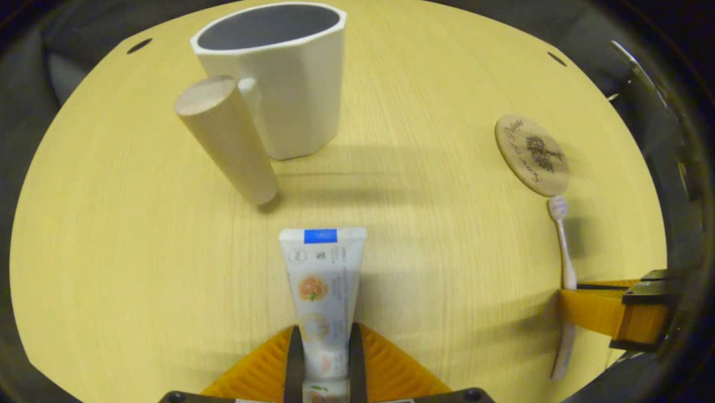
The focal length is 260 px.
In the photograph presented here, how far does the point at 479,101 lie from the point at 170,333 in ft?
1.310

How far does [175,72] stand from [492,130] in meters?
0.401

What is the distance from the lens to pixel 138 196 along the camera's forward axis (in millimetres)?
167

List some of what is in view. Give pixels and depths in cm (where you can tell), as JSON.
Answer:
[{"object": "wooden peg handle", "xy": [225, 139]}, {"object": "white toothpaste tube", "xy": [323, 288]}, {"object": "white cup", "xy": [278, 78]}, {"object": "coaster", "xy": [532, 155], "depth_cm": 23.7}]

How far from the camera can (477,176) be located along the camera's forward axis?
0.701ft

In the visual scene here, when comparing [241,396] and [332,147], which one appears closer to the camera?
[241,396]

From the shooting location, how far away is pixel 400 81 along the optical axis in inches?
9.85

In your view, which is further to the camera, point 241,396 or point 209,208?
point 209,208

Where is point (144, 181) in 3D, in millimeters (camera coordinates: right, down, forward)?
(-192, -27, 173)

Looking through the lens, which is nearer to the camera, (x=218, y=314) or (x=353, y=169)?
(x=218, y=314)

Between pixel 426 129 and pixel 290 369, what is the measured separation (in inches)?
9.17

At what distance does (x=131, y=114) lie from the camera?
20.6 cm

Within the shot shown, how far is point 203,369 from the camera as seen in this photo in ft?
0.406

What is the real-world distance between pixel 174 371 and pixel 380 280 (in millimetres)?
186

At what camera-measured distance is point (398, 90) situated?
0.797 feet

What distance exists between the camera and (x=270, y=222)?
175 mm

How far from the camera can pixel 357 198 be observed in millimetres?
191

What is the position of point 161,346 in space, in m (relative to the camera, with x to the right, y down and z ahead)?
(-0.149, 0.125, 0.122)
